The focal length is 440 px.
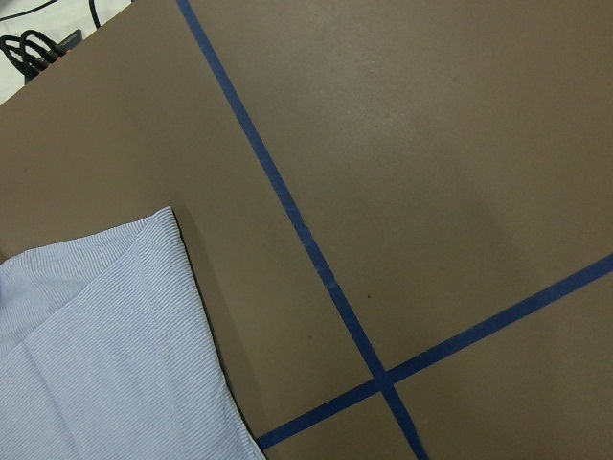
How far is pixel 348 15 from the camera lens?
358 millimetres

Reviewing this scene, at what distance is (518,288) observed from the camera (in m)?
0.303

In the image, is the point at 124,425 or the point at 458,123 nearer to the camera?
the point at 458,123

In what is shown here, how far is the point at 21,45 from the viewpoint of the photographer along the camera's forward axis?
48.4cm

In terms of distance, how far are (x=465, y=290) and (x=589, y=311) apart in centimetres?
7.8

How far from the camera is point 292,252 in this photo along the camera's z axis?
0.348 meters

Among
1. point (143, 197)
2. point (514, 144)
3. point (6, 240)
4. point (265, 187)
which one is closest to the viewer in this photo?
point (514, 144)

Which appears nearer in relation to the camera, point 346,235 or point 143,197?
point 346,235

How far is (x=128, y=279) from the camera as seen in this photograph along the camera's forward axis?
1.251ft

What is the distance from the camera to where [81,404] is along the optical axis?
379 mm

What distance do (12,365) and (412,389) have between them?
0.356 meters

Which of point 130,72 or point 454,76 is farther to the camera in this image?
point 130,72

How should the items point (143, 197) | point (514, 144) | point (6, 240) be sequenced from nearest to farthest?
point (514, 144), point (143, 197), point (6, 240)

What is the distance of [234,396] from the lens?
347mm

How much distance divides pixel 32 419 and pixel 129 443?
10.4cm

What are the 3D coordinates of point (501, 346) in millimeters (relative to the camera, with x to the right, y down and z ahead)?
(132, 80, 302)

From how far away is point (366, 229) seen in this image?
1.099 feet

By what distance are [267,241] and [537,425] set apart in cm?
22.8

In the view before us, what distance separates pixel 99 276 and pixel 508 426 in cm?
34.4

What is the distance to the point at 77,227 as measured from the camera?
1.331 feet

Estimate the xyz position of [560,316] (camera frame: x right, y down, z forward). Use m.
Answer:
(0.168, 0.059, 0.294)

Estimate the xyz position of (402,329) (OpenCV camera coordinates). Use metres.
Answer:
(0.069, 0.073, 0.320)
